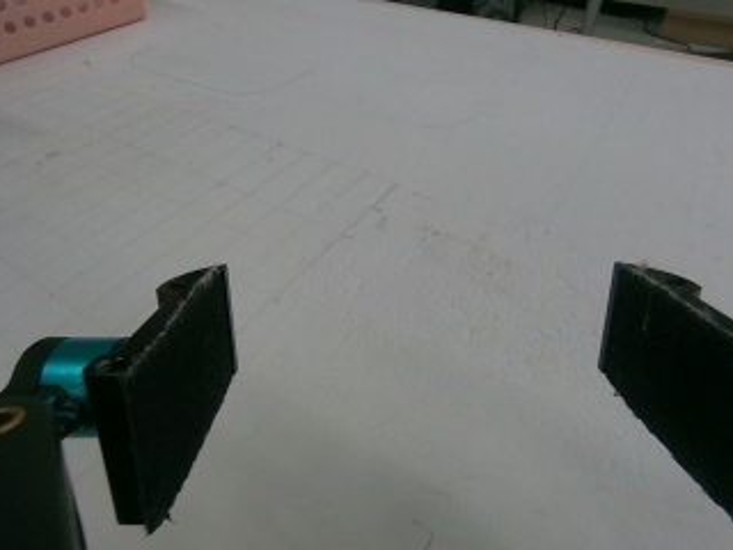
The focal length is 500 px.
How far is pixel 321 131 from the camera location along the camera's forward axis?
0.963 feet

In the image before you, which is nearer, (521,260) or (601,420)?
(601,420)

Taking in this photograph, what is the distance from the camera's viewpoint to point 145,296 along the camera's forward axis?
0.199 m

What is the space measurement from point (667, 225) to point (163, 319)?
0.233 m

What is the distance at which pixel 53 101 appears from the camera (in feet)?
1.106

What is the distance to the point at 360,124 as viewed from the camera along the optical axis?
0.299 metres

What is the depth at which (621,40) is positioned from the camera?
1.969 metres

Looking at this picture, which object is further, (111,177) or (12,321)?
(111,177)

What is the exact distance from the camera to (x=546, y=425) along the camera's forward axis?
0.518ft

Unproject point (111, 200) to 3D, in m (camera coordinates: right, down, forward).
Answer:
(-0.128, -0.037, 0.248)

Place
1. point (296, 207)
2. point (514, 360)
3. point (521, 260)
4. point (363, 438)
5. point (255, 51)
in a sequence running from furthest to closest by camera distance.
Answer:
point (255, 51), point (296, 207), point (521, 260), point (514, 360), point (363, 438)

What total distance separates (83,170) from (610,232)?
271 millimetres

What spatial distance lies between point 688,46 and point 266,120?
2239 mm

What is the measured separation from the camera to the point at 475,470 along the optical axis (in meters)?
0.147

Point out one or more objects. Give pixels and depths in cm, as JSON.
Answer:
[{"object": "pink basket", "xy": [8, 35], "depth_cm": 37.2}]

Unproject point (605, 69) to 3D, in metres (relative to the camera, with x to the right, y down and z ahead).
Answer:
(0.171, -0.146, 0.353)

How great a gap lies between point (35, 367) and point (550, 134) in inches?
11.13

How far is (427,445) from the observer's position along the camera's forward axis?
0.501ft
